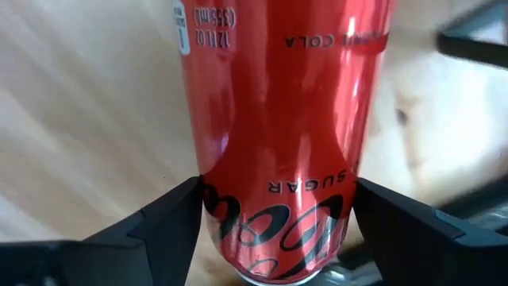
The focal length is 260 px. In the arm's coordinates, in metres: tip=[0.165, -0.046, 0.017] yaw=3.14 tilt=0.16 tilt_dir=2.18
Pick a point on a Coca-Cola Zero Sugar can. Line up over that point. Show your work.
Coca-Cola Zero Sugar can: pixel (277, 119)
Where the gripper would land: (283, 187)
Offset right in the image ≈ -0.008 m
Offset up in the image ≈ 0.042 m
Image right, in the arm's axes = (cos(yaw), sin(yaw)) = (cos(3.14), sin(3.14)) = (-1.000, 0.002)
Image up, in the arm's axes = (-sin(yaw), cos(yaw)) = (-0.002, -1.000)
Move = offset right · image right + offset up · image up = -0.008 · (-1.000, 0.002) + 0.042 · (-0.002, -1.000) = (0.008, -0.042) m
Goal = tip + move = (0.165, -0.046) + (0.008, -0.042) = (0.173, -0.088) m
Length of the move = √(0.008² + (-0.042)²) = 0.043 m
Lined up before the move (within 0.02 m)? 0.043 ≥ 0.02, so no
